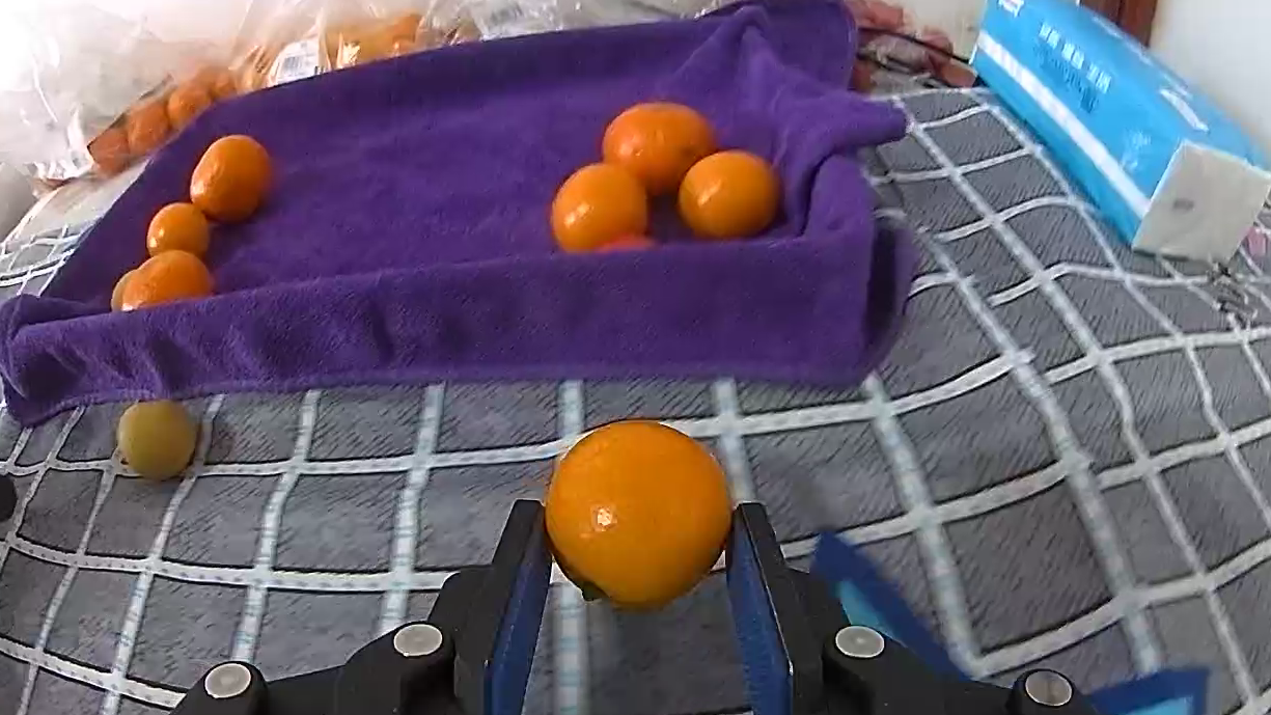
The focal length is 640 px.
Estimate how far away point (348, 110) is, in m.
0.308
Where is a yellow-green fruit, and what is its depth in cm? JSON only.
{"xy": [157, 431], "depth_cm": 15.4}
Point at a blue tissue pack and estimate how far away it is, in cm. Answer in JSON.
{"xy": [1154, 155], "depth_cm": 17.2}
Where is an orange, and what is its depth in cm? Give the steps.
Pixel: (635, 501)
Edge pixels: (556, 468), (717, 555)
Size in the image = sqrt((717 - 556)^2 + (555 - 468)^2) = 183 px
Physical size ≈ 3.2 cm
Distance from the camera = focal length * physical size / size in the image = 640 * 3.2 / 183 = 11.2 cm
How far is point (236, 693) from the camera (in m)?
0.061
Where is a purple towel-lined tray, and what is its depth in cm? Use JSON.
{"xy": [347, 304], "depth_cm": 16.5}
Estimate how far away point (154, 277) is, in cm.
18.7
